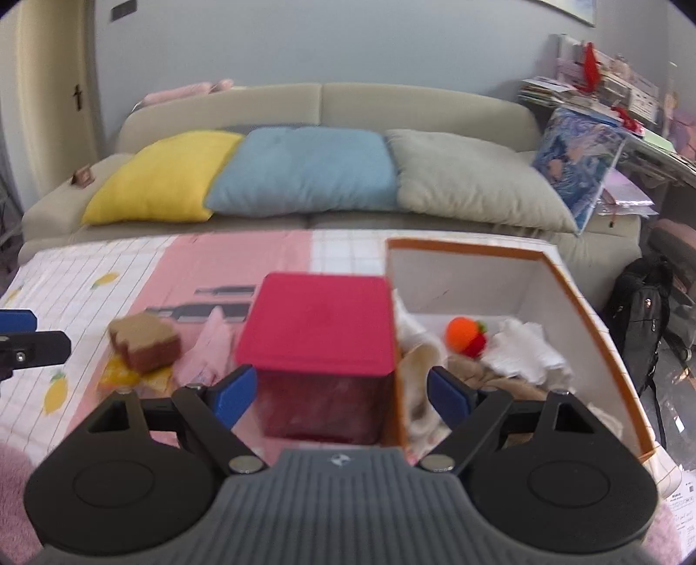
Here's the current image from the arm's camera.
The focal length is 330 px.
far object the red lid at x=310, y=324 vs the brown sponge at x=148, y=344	brown sponge
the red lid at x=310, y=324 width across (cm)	11.8
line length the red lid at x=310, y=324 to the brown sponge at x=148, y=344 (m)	0.186
